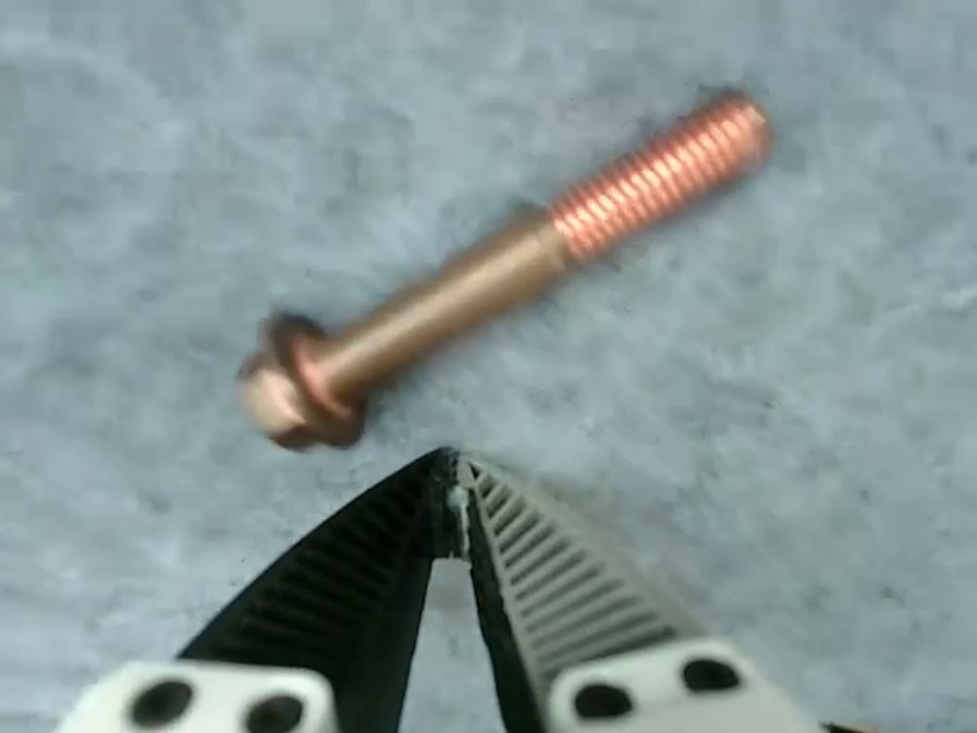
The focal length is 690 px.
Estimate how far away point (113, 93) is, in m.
0.083
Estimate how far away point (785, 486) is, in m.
0.127
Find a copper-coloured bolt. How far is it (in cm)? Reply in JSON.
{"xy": [489, 290], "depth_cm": 9.7}
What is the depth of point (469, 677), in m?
0.159
